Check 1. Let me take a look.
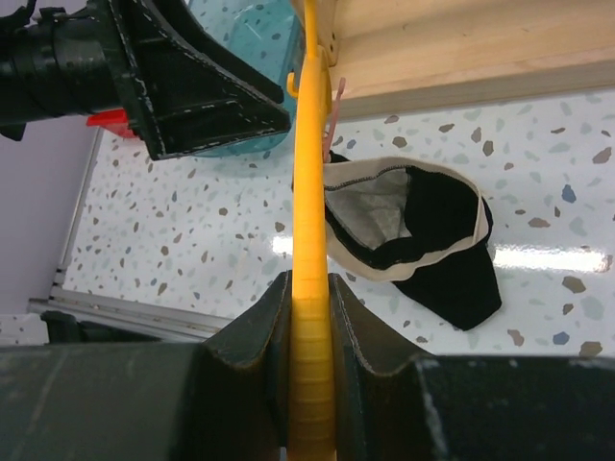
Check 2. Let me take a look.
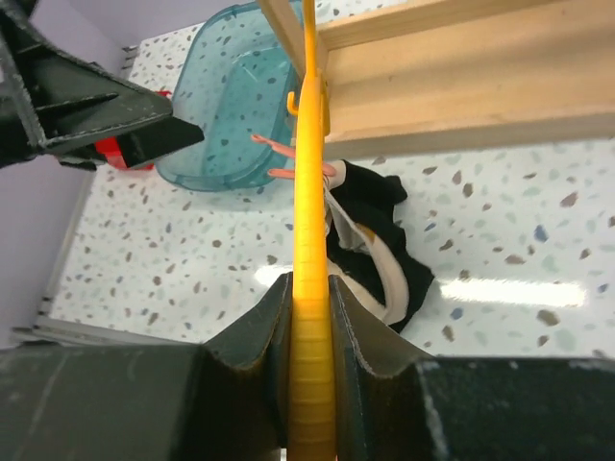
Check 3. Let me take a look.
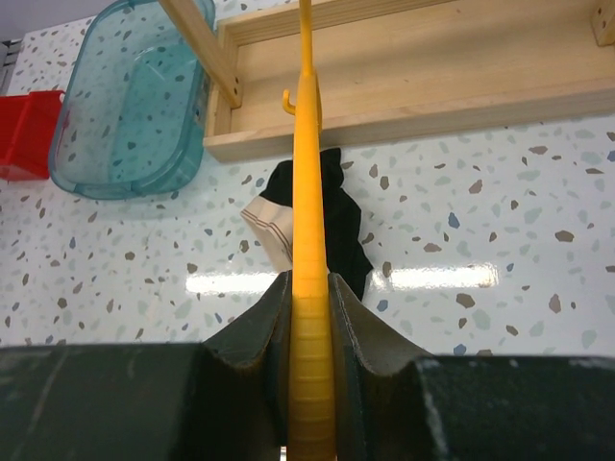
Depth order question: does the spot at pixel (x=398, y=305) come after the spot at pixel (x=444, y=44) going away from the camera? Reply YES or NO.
NO

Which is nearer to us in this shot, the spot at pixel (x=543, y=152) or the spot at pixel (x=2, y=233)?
the spot at pixel (x=543, y=152)

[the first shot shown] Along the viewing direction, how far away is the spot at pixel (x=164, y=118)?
21.8 cm

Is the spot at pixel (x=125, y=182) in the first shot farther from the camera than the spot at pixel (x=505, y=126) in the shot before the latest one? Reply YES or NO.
YES

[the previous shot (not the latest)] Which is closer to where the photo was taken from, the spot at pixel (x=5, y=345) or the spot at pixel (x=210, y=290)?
the spot at pixel (x=210, y=290)

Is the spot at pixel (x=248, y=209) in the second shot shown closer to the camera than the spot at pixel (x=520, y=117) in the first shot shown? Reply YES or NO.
NO

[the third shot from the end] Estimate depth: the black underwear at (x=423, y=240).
44.0 cm

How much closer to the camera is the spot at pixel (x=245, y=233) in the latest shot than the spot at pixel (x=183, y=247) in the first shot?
10.0 cm

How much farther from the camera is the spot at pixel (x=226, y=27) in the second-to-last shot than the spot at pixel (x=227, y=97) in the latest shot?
15.5 cm

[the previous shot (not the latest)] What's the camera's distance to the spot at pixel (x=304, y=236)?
12.2 cm

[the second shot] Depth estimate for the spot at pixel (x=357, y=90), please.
62.1 cm

